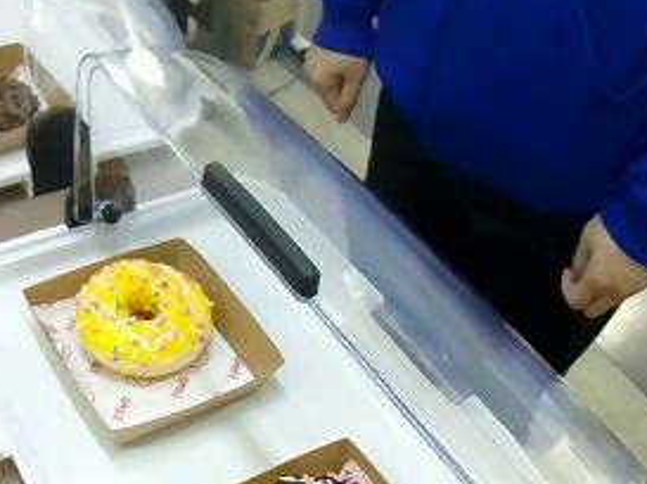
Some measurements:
Find the depth of the spot at pixel (472, 373). about 16.4 inches
Find the depth of the spot at pixel (197, 162). about 19.7 inches
Find the depth of the spot at pixel (302, 323). about 24.6 inches
Find the depth of the spot at pixel (259, 46). about 110.9 inches
Find the depth of the spot at pixel (363, 17). about 34.1 inches
Find the depth of the spot at pixel (81, 233). about 25.0 inches
Estimate how far the spot at pixel (302, 323) lies from the spot at pixel (81, 233) in the physical scene. about 7.1 inches
